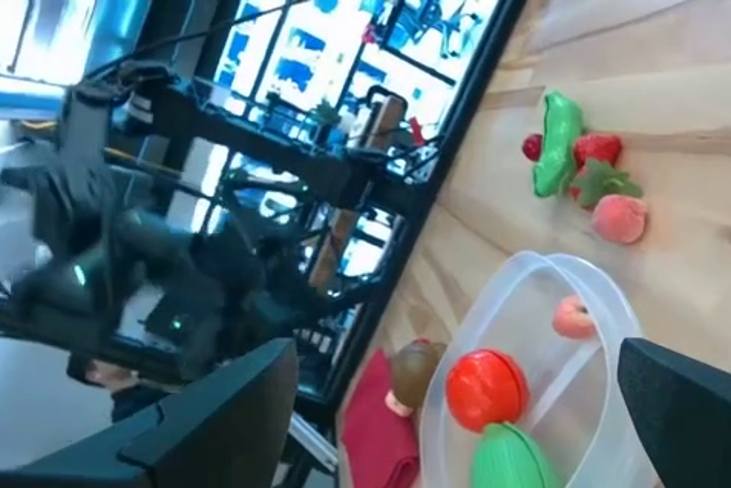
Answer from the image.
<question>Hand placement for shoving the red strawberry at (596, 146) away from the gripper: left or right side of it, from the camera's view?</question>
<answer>left</answer>
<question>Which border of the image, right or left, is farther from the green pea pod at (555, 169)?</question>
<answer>left</answer>
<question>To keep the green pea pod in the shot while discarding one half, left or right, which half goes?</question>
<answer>left</answer>
